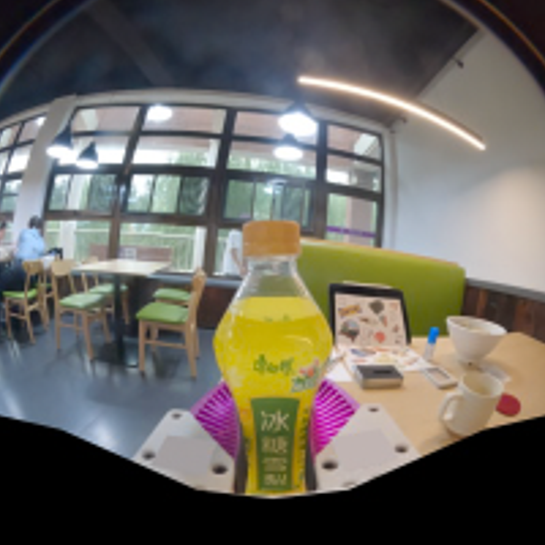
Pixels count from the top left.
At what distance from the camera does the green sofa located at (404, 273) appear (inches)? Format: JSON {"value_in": 45.9}
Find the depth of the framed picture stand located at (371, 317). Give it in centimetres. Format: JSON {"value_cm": 61.0}
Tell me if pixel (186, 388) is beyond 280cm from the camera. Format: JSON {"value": false}
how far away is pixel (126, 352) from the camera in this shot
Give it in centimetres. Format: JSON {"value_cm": 185.6}
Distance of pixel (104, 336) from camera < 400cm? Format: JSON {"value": true}
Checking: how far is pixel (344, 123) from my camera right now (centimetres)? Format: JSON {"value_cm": 288.8}
